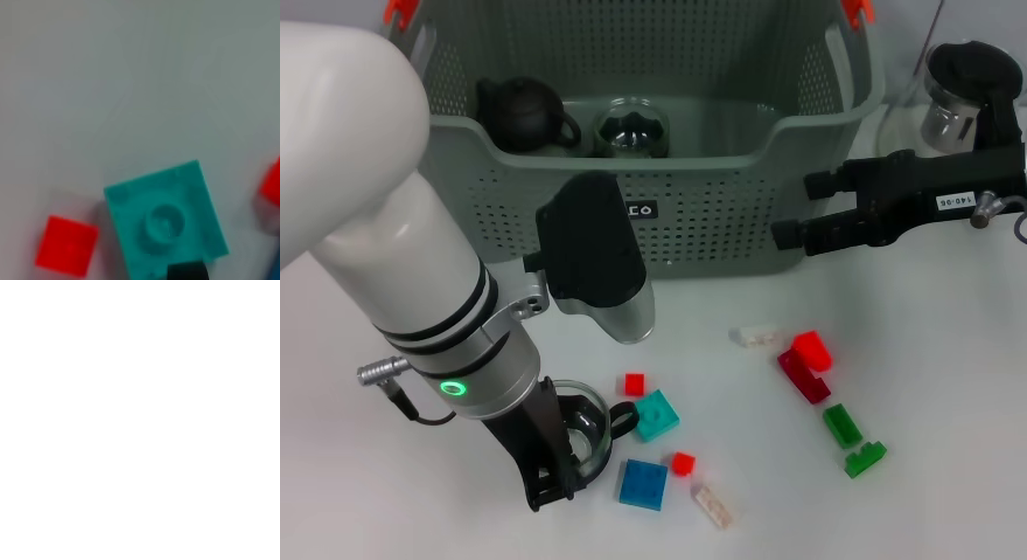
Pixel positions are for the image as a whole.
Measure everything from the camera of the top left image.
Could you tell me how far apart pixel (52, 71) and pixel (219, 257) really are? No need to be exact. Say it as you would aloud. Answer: three inches
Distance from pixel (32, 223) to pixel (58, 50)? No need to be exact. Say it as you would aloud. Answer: two inches
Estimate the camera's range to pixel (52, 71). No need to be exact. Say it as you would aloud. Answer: nine inches
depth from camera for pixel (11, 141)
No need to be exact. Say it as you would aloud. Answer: nine inches
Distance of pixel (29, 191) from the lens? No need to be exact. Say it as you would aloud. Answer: eight inches
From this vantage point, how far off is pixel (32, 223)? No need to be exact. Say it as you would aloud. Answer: eight inches
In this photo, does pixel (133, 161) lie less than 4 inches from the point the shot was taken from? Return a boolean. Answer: false
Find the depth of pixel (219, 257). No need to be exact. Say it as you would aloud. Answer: eight inches
